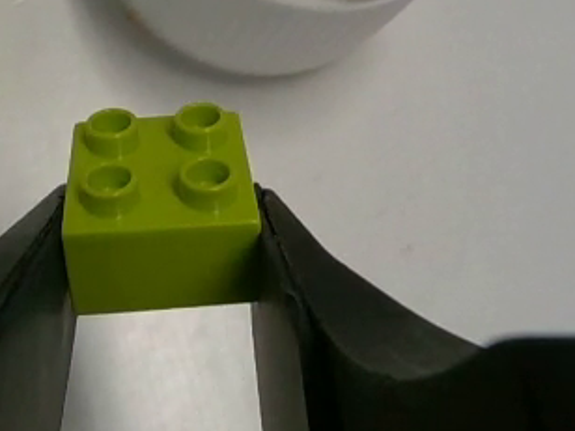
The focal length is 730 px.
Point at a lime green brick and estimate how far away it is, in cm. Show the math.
Location: (163, 215)
Endpoints: (63, 213), (255, 200)
Size in pixels = √((255 − 63)² + (213 − 200)²) = 192 px
Real size ≈ 3.2 cm
Depth = focal length × real size / size in pixels = 730 × 3.2 / 192 = 12.2 cm
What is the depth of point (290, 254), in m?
0.107
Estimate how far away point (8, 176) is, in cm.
30.6
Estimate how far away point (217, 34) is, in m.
0.283
